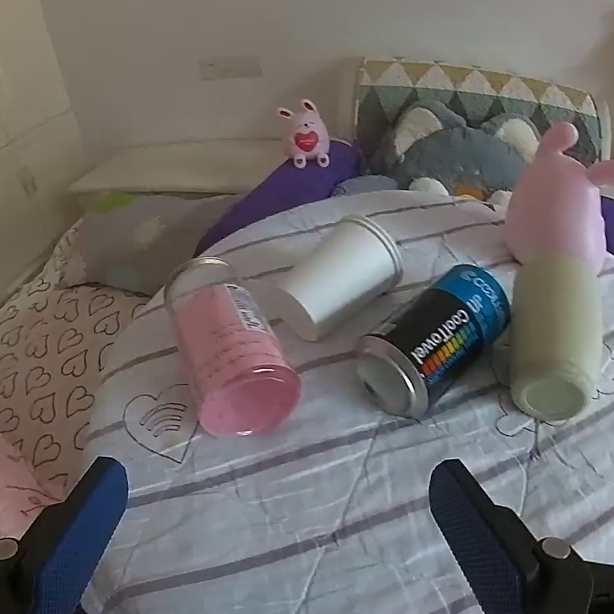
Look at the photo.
Input: Width of the white paper cup seen at (356, 262) greater than 9 cm? Yes or no?
Output: No.
Input: As seen in the photo, which lies farther from the camera: the pink cup seen at (244, 381) or the white paper cup seen at (356, 262)?
Output: The white paper cup.
Input: what depth is the blue-black can seen at (416, 354) at
Give it in centimeters.
Output: 23.2 cm.
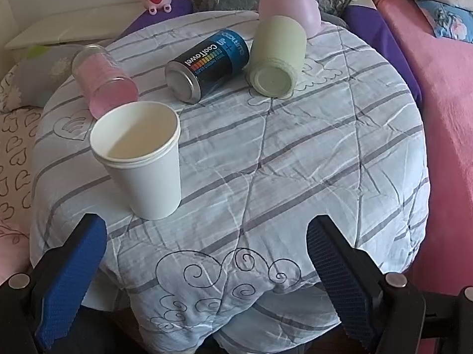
Input: Width of the pale green tumbler seen at (281, 41) greater than 10 cm? Yes or no?
Output: No.
Input: As seen in the photo, which lies farther from the camera: the pale green tumbler seen at (281, 41) or the white paper cup seen at (135, 140)?
Output: The pale green tumbler.
Input: what depth is the striped cloth seen at (226, 268) at
Give it in centimeters.
Output: 24.0 cm.
